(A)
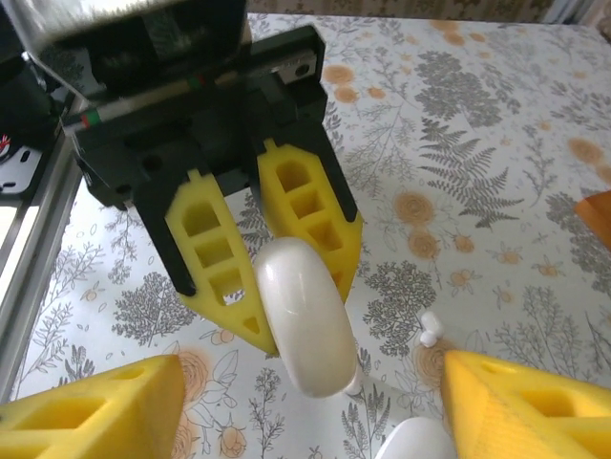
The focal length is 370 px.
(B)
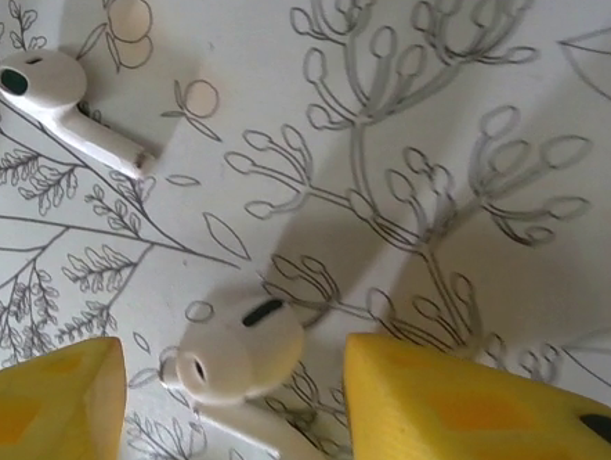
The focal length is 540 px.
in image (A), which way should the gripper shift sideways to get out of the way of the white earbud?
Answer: left
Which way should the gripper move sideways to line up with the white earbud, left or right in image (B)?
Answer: left
